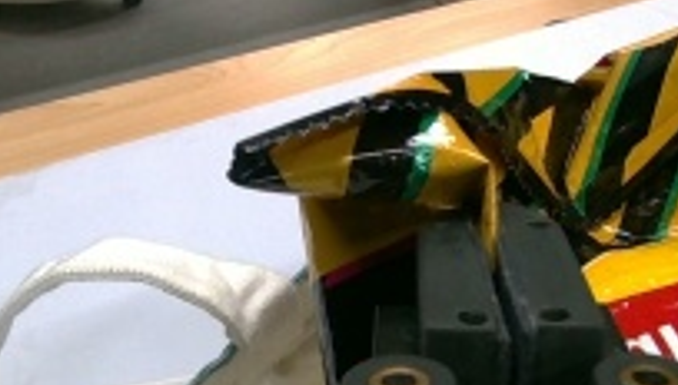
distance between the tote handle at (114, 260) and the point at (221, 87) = 11.9 inches
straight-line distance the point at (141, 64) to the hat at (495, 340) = Hat not found
